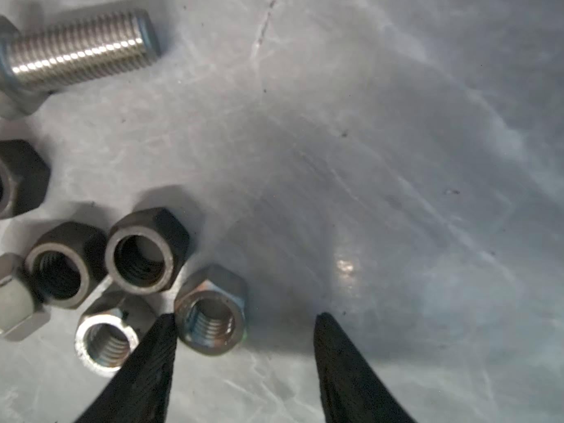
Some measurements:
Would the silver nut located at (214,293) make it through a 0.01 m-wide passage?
Nope.
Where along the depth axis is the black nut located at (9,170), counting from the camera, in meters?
Maybe 0.084 m.
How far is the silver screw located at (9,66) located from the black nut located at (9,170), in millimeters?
29 mm
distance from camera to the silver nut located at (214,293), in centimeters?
The camera is 8.8 cm from the silver nut located at (214,293).
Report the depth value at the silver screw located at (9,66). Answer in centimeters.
That's 7.4 cm.
